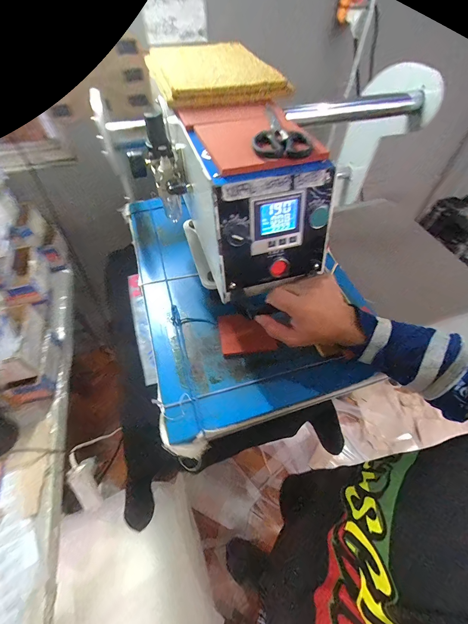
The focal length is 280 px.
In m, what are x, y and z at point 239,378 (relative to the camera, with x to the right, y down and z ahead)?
(0.009, 0.104, 0.435)

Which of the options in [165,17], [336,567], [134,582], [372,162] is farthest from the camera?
[372,162]

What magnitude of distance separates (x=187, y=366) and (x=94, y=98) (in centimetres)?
50.7

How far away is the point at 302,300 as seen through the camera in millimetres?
349

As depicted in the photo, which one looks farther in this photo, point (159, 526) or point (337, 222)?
point (337, 222)

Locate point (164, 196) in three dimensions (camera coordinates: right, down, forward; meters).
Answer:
(-0.115, -0.190, 0.454)

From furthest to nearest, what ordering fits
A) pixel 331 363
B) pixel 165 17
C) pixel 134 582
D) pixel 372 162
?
pixel 372 162
pixel 134 582
pixel 165 17
pixel 331 363

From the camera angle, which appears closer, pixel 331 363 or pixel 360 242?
pixel 331 363

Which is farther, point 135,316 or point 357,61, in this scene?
point 357,61

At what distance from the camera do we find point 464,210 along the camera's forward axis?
111.1 centimetres

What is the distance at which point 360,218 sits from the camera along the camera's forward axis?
0.963 meters

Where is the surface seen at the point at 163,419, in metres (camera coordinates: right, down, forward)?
(-0.100, 0.154, 0.395)

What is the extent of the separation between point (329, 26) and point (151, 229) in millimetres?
802

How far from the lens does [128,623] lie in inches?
29.29

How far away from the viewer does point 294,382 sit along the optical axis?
17.23 inches

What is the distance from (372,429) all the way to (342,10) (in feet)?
5.319

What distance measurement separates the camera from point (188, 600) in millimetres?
793

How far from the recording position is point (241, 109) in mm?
418

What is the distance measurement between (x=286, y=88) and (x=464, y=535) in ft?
1.807

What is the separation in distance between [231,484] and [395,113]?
1411 millimetres

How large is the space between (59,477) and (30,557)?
0.424 ft

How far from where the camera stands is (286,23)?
2.859ft

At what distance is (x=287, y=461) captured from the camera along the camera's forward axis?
123.8 cm
